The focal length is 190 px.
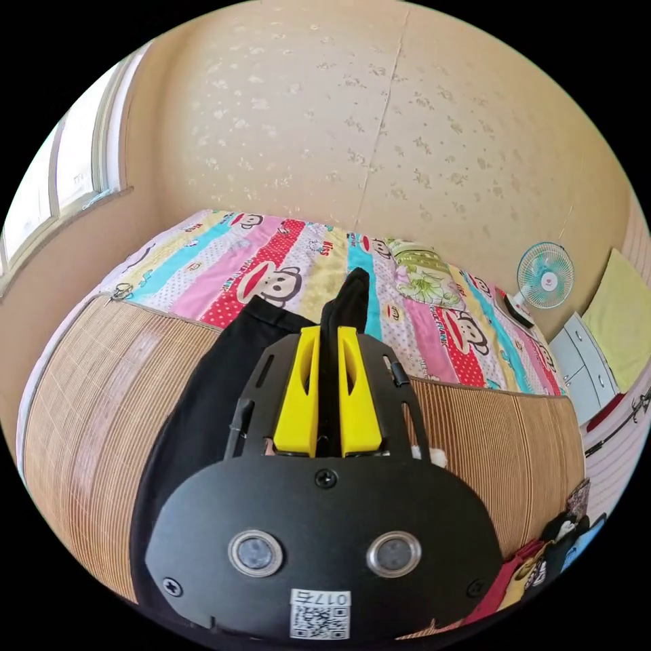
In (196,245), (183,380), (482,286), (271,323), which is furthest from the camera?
(482,286)

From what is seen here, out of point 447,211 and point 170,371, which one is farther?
point 447,211

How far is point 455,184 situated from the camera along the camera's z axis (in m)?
0.679

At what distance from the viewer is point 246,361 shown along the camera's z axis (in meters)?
0.360

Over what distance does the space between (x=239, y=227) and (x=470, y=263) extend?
1.354 m

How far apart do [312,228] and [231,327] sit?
0.734 meters

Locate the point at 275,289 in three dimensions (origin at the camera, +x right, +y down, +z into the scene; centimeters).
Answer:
(-13.5, -12.4, 53.2)

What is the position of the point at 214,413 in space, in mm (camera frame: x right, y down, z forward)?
(-186, 139, 281)

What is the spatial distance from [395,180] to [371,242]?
0.366 m

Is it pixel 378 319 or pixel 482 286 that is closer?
pixel 378 319

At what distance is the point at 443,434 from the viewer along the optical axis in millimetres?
327

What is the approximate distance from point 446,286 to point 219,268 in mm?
861

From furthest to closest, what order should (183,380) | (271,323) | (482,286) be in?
(482,286), (271,323), (183,380)

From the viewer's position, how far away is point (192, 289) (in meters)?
0.483

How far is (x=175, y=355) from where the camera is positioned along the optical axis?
34.2cm

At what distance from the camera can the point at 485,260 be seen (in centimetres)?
90.4

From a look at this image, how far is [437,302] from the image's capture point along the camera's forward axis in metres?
0.658

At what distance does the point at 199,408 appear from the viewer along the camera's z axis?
0.280 m

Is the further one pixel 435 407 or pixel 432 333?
pixel 432 333

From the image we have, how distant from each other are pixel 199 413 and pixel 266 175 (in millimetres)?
1142

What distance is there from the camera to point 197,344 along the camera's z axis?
0.372 metres

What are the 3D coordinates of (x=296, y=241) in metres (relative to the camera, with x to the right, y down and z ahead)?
(-0.113, -0.395, 0.771)

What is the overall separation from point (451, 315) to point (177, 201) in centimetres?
175.7
